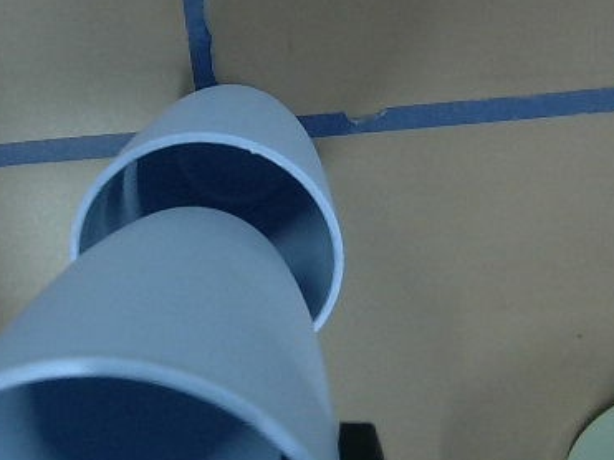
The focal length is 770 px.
<question>Is the held cup seen at x=154, y=376 located more distant from the camera compared to point x=497, y=245?</question>
<answer>No</answer>
<question>Is point x=270, y=43 located more distant from the camera compared to point x=303, y=429?</question>
<answer>Yes</answer>
<question>Is point x=560, y=52 located more distant from the camera compared to point x=527, y=310?</question>
<answer>No</answer>
<question>Is point x=206, y=27 located more distant from the camera compared to point x=149, y=409?</question>
<answer>Yes</answer>
